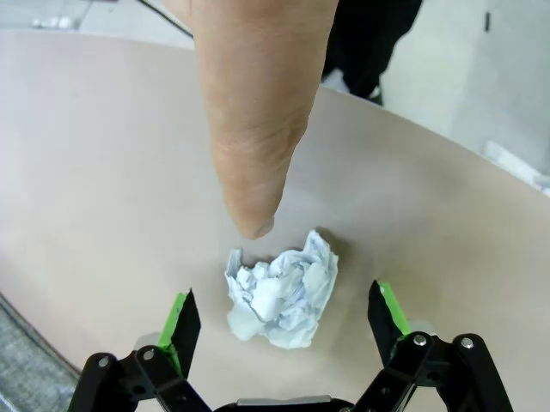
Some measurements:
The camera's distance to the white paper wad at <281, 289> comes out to 13.9 centimeters.
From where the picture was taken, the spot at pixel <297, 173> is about 15.3 centimeters away.
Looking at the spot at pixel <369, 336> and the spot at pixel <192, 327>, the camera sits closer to the spot at pixel <192, 327>.
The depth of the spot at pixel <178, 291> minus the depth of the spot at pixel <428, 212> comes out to 4.2 centimeters.
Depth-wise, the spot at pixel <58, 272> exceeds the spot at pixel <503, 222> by 8.4 centimeters.
